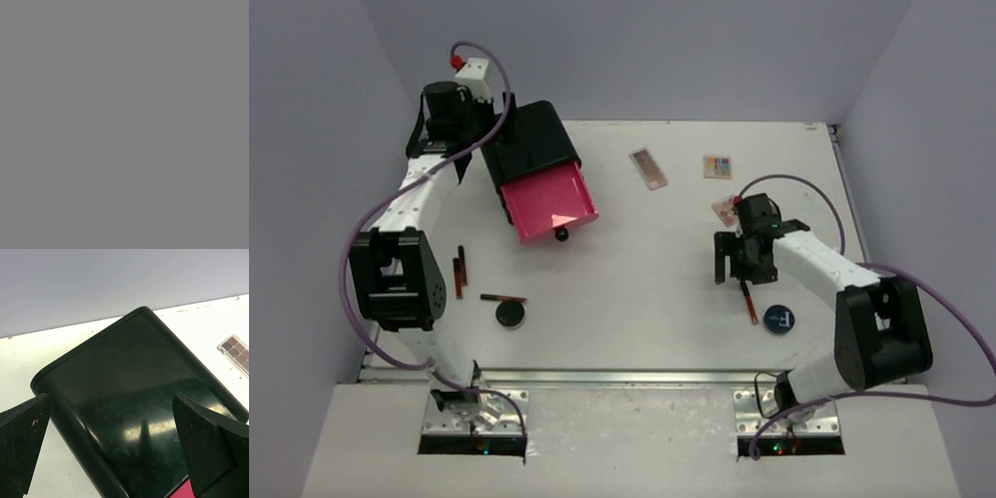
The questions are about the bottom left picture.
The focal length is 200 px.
the black chest near x=143, y=389 approach-axis distance ahead of gripper	0.050 meters
